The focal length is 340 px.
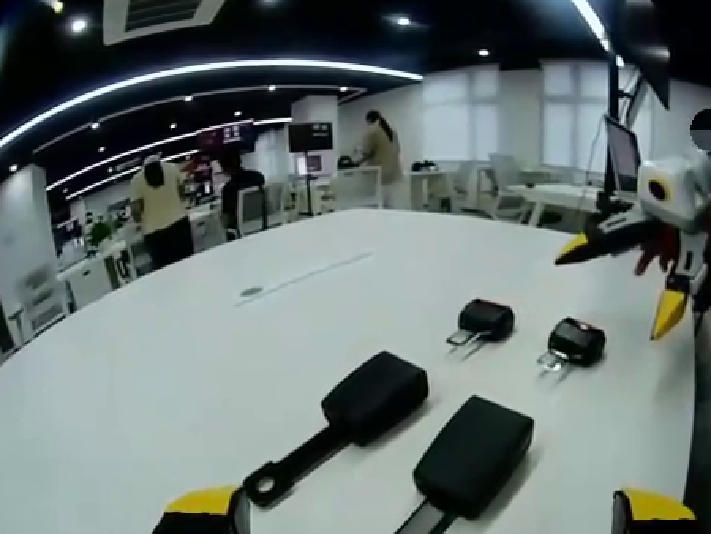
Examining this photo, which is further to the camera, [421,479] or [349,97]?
[349,97]

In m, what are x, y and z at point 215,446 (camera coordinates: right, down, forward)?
(-0.122, 0.136, 0.228)

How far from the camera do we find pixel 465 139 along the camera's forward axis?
4475 millimetres

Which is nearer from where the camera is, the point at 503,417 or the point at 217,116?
the point at 503,417

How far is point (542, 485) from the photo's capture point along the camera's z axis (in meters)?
0.150

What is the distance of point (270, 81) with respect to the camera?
15.367 ft

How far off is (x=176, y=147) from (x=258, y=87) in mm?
1985

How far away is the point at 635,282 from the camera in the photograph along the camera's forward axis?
410mm

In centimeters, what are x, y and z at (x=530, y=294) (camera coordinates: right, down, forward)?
(23.3, 3.2, 40.4)

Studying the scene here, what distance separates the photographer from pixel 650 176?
22.2cm

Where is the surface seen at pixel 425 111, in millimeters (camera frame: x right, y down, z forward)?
(994, -2548, 4916)

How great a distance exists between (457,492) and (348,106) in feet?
22.714

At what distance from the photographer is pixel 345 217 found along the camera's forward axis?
41.11 inches

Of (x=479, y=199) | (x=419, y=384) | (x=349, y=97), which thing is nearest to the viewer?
(x=419, y=384)

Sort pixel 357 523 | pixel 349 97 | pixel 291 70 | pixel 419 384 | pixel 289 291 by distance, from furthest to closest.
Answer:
pixel 349 97 → pixel 291 70 → pixel 289 291 → pixel 419 384 → pixel 357 523

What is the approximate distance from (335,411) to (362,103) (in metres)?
6.605

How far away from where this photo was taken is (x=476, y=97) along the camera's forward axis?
4.229 m

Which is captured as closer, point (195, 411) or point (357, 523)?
point (357, 523)

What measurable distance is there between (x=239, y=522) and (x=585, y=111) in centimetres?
460.2

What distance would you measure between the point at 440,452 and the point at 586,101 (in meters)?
4.557

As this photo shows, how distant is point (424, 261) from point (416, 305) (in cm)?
17.0

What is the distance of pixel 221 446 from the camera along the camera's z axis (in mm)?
227

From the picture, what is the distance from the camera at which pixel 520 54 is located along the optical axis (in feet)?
11.774
